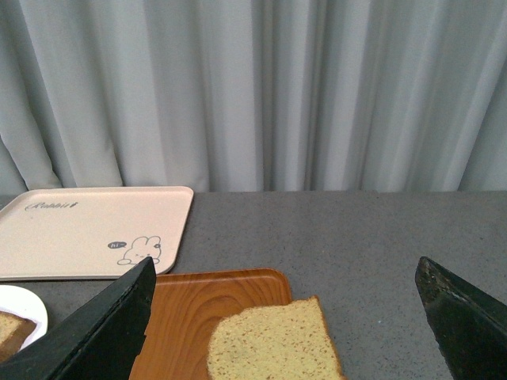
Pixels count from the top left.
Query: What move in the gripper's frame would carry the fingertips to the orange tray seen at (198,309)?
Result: 0.084 metres to the left, then 0.281 metres down, then 0.215 metres forward
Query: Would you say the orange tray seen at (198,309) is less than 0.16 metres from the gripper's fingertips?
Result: No
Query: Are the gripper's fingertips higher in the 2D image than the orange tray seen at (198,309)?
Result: Yes
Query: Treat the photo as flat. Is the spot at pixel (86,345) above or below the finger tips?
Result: Below
